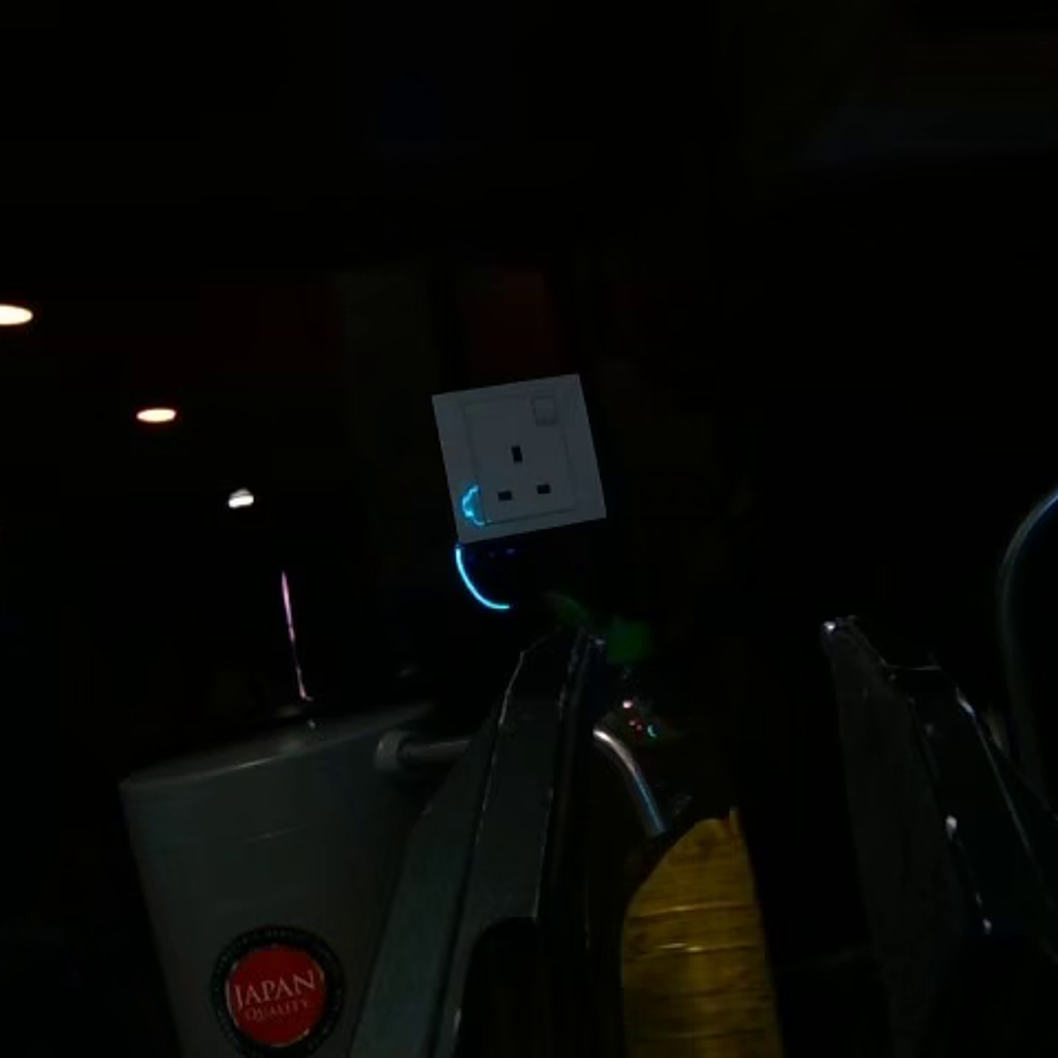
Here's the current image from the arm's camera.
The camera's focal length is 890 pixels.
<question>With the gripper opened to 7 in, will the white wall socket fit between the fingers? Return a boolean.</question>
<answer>True</answer>
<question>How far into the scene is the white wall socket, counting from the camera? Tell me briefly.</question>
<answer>That's 19.7 in.</answer>
